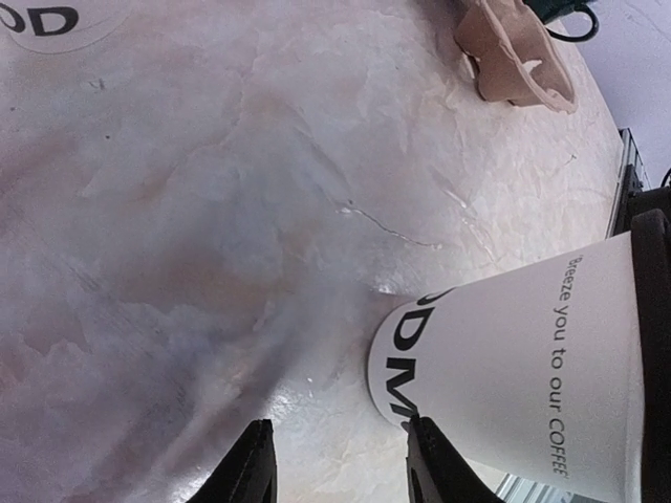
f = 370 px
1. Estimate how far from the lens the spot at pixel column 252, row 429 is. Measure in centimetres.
That's 8.5 centimetres.
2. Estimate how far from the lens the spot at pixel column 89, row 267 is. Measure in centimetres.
That's 10.5 centimetres.
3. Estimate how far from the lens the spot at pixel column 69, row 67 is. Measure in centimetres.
That's 10.4 centimetres.
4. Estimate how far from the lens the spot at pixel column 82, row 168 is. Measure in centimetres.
That's 10.6 centimetres.
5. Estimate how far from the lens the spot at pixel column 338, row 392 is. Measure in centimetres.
That's 14.4 centimetres.
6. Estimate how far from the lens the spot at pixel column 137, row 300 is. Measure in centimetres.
That's 11.2 centimetres.
